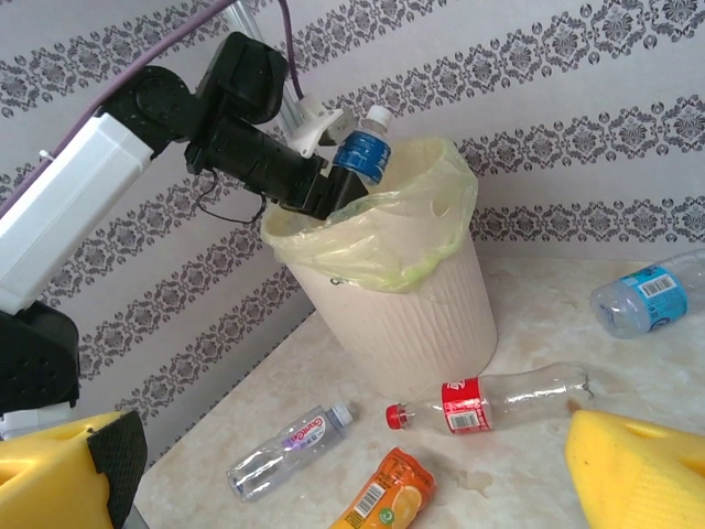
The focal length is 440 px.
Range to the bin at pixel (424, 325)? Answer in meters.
Roughly 0.530 m.
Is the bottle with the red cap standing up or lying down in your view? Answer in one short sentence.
It is lying down on its side.
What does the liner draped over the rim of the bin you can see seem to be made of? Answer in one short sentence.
It seems to be made of thin, translucent yellowish plastic.
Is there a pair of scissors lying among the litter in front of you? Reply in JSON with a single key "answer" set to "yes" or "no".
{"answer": "no"}
